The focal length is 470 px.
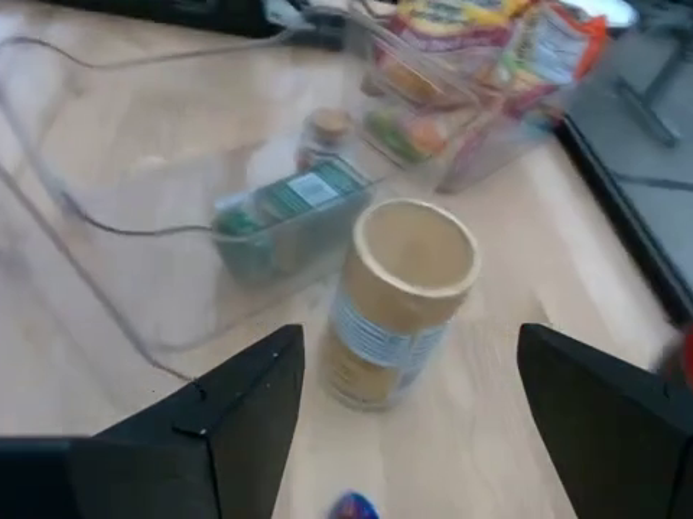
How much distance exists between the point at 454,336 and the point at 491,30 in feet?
0.851

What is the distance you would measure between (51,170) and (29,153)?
0.088ft

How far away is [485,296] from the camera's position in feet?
1.145

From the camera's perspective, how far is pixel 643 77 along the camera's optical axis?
318.6 centimetres

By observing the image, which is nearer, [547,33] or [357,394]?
[357,394]

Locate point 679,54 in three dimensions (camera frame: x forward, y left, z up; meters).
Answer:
(2.558, -1.890, 1.169)

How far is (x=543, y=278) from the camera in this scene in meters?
0.374

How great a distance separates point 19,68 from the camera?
0.425 m

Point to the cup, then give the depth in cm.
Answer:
[391, 302], 20.2 cm

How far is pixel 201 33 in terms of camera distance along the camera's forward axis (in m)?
0.535

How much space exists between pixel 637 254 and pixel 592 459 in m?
0.396

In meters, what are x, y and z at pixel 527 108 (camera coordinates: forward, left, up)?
(0.425, -0.168, 0.140)

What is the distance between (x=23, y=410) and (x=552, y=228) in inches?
16.06

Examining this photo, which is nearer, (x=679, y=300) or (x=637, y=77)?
(x=679, y=300)

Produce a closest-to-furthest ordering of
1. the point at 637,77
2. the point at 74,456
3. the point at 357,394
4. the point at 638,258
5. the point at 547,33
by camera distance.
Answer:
the point at 74,456 → the point at 357,394 → the point at 638,258 → the point at 547,33 → the point at 637,77

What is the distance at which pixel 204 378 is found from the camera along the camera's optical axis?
7.7 cm

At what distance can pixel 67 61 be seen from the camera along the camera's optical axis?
44.7 cm

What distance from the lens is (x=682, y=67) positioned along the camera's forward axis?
2582 mm
